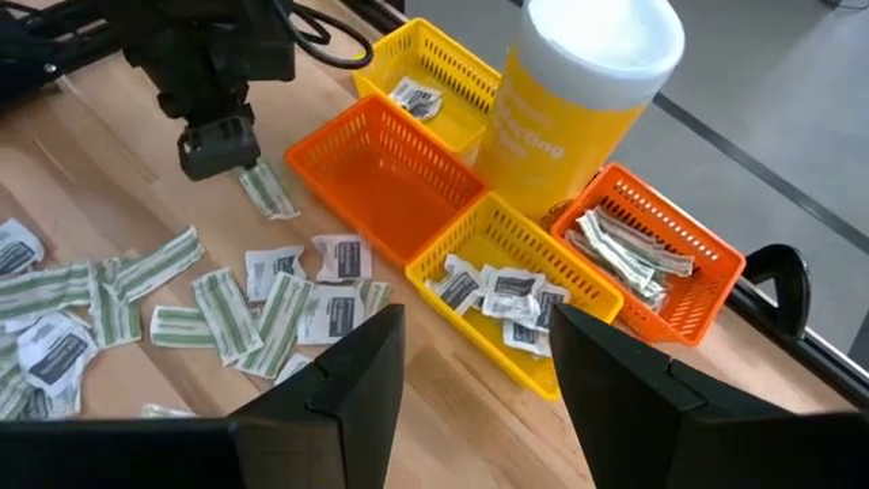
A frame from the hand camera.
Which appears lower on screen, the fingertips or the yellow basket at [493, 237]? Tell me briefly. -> In the camera image, the fingertips appear lower than the yellow basket at [493, 237].
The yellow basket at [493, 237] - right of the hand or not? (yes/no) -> Yes.
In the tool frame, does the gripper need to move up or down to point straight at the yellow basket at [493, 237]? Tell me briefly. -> Shift down.
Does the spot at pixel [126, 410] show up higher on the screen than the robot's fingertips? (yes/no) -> No.
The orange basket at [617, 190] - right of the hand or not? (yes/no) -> Yes.
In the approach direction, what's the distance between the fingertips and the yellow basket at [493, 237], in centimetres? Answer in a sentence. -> Along the tool axis, the yellow basket at [493, 237] sits beyond the tool tip by 30.7 cm.
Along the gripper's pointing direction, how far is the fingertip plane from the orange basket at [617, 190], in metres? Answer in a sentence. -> Looking down the gripper's axis, the fingertips are behind the orange basket at [617, 190] by 0.336 m.
